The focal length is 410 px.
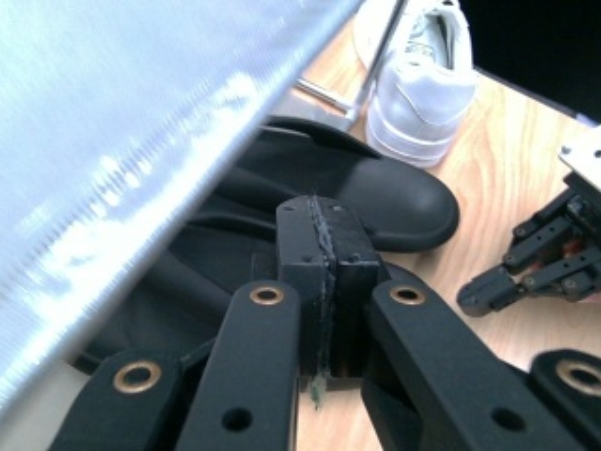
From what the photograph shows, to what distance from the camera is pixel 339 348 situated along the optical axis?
8.4 centimetres

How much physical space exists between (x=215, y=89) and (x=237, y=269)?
0.154 metres

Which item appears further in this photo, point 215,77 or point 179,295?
point 179,295

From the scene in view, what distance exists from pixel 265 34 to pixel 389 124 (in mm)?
227

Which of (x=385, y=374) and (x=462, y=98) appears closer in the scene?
(x=385, y=374)

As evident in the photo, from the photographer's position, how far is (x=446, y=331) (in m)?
0.065

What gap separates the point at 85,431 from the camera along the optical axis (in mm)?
46

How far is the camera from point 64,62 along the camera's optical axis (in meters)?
0.151

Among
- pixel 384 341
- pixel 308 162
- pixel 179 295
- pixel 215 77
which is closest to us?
pixel 384 341

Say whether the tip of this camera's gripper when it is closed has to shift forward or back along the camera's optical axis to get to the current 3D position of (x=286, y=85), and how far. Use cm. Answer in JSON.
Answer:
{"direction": "forward", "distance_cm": 3.9}

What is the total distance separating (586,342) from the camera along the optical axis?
0.351 meters

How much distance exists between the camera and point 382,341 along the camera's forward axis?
70 mm

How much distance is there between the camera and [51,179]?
5.32 inches

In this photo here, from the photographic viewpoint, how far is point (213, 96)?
0.493 ft

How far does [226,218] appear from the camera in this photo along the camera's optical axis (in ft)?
0.986

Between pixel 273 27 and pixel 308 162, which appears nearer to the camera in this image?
pixel 273 27

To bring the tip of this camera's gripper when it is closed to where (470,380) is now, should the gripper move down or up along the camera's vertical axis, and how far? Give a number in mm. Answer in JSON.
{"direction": "down", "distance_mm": 18}

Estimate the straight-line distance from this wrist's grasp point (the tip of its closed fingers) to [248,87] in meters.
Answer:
0.068

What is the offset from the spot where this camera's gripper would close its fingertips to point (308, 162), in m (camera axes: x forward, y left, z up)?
(0.228, -0.005, 0.054)

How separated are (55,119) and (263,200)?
18.0 centimetres

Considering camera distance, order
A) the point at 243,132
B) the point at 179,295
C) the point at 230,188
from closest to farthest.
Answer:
the point at 243,132
the point at 179,295
the point at 230,188

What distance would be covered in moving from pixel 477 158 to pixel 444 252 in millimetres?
132

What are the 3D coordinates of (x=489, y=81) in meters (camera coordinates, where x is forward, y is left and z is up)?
(0.516, -0.230, 0.177)

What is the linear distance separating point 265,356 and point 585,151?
26.2 cm

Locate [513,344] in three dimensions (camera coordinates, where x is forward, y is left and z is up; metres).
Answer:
(0.337, -0.169, -0.095)

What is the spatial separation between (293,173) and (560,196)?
0.191 meters

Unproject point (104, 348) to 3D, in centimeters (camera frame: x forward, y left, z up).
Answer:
(23.7, 11.9, -7.4)
